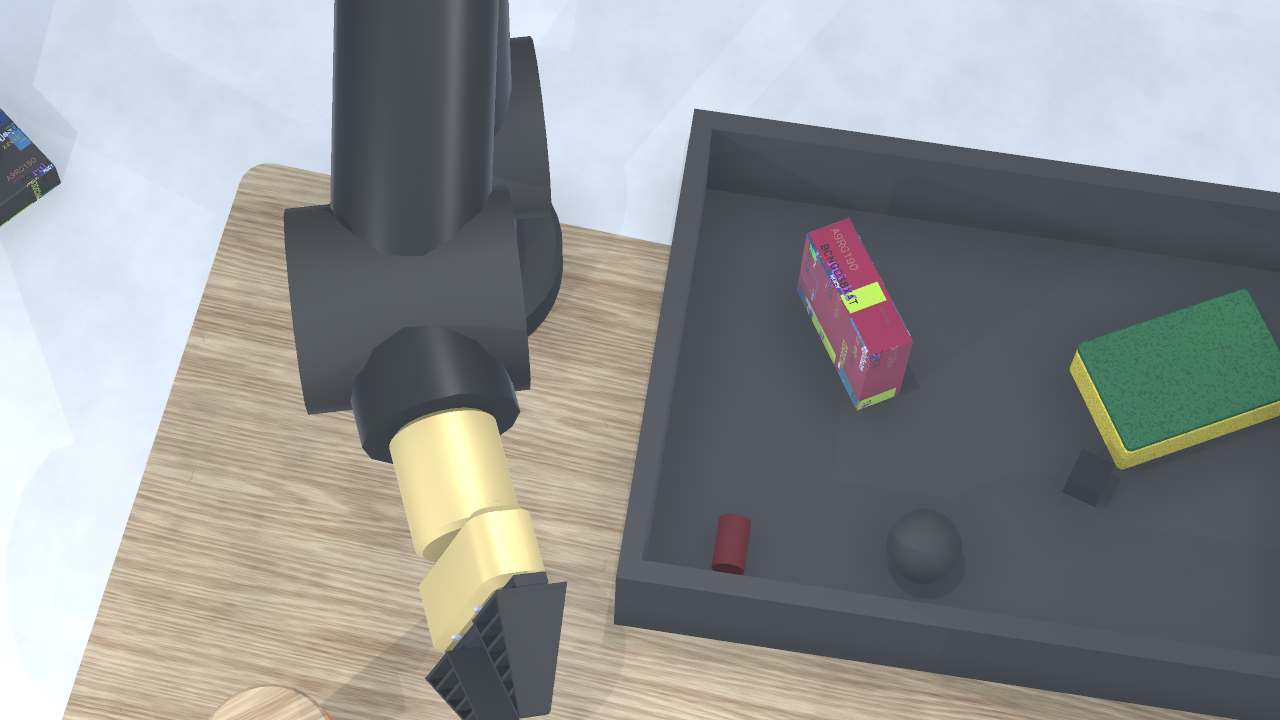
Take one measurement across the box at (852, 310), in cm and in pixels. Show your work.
Physical size ≈ 11.1 cm
Opposite edges: (812, 231), (895, 395)
Apparent size = √((895 − 812)² + (395 − 231)²) = 184 px
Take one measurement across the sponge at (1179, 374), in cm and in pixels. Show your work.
Physical size ≈ 7.8 cm
Opposite edges: (1159, 316), (1202, 441)
Apparent size = √((1202 − 1159)² + (441 − 316)²) = 132 px
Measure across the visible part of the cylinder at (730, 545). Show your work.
Physical size ≈ 3.4 cm
Opposite edges: (727, 572), (735, 514)
Apparent size = √((735 − 727)² + (572 − 514)²) = 59 px
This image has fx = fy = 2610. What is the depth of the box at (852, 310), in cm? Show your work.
Depth = focal length × physical size ÷ apparent size = 2610 × 11.1 ÷ 184 = 157.5 cm
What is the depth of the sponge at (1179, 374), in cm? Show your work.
Depth = focal length × physical size ÷ apparent size = 2610 × 7.8 ÷ 132 = 154.2 cm
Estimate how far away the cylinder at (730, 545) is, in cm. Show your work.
Depth = focal length × physical size ÷ apparent size = 2610 × 3.4 ÷ 59 = 150.4 cm
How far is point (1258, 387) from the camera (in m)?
1.520
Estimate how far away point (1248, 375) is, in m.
1.523
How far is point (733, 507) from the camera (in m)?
1.515
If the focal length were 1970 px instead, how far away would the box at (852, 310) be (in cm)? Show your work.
Depth = focal length × physical size ÷ apparent size = 1970 × 11.1 ÷ 184 = 118.8 cm
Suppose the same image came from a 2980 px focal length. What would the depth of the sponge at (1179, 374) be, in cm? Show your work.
Depth = focal length × physical size ÷ apparent size = 2980 × 7.8 ÷ 132 = 176.1 cm
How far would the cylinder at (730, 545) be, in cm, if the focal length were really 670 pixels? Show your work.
Depth = focal length × physical size ÷ apparent size = 670 × 3.4 ÷ 59 = 38.6 cm
